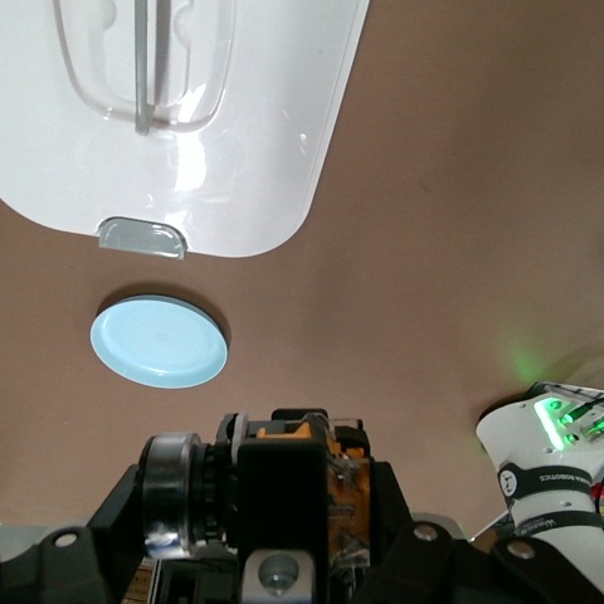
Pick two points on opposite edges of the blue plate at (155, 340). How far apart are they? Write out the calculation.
True size ≈ 18.6 cm
Opposite edges: (92, 328), (227, 355)
Size in the image = √((227 - 92)² + (355 - 328)²) = 138 px
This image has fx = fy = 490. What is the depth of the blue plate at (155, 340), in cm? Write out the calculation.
Distance = focal length × true size / size in the image = 490 × 18.6 / 138 = 66.0 cm
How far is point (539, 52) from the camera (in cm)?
42.5
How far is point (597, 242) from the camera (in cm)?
56.6
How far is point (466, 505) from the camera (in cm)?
108.8
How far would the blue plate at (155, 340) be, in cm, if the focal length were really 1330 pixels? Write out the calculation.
Distance = focal length × true size / size in the image = 1330 × 18.6 / 138 = 179.3 cm
